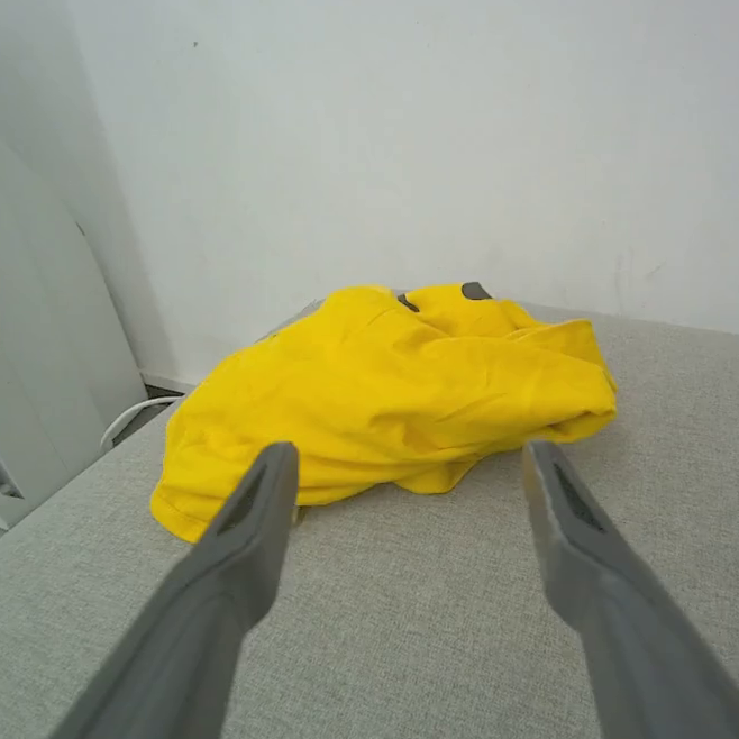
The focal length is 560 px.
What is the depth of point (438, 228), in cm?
67.9
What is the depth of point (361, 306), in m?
0.328
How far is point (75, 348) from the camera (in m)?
0.876
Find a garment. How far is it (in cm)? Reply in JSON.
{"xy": [410, 382], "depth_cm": 26.0}
